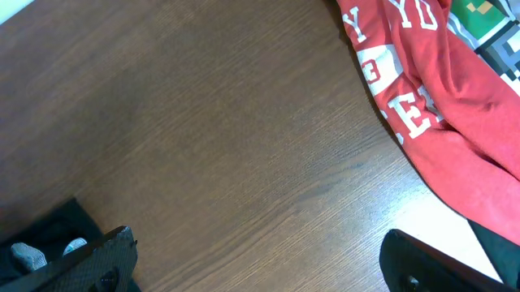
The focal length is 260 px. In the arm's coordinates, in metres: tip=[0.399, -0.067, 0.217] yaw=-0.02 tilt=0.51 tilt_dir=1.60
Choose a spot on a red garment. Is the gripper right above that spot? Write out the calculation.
Red garment: at (456, 126)
Spot straight below the gripper: (263, 189)
Error right in the picture: about 0.217 m
Error up in the picture: about 0.074 m
Picture right, in the arm's axes = (cos(yaw), sin(yaw)) = (cos(-0.02), sin(-0.02)) = (1.000, -0.020)
Picture up, in the arm's axes = (-sin(yaw), cos(yaw)) = (0.020, 1.000)
Move = error right * picture right + error up * picture up = 0.217 * (1.000, -0.020) + 0.074 * (0.020, 1.000) = (0.218, 0.070) m
Target = tip + move = (0.399, -0.067) + (0.218, 0.070) = (0.617, 0.003) m
Distance to move = sqrt(0.218^2 + 0.070^2) = 0.229 m
Lined up (within 0.02 m)? 0.229 >= 0.02, so no
